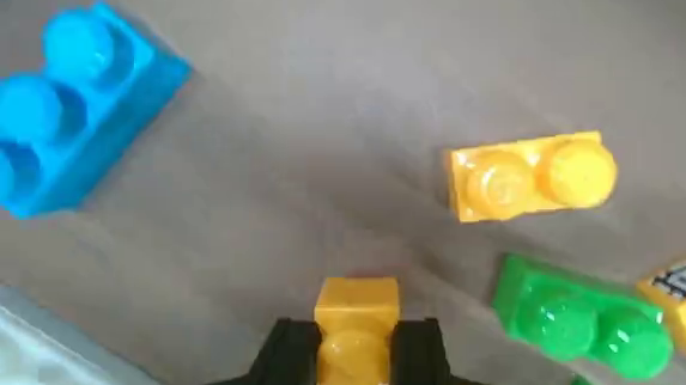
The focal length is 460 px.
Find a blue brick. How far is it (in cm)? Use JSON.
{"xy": [72, 102], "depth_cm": 18.2}
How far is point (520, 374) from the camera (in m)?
0.241
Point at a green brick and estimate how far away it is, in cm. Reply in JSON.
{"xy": [584, 317], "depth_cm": 18.2}
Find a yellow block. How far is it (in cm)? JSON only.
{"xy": [356, 382], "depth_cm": 13.5}
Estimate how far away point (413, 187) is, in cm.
23.2
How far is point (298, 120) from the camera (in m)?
0.228
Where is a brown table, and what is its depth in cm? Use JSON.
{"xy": [323, 84], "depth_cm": 22.6}
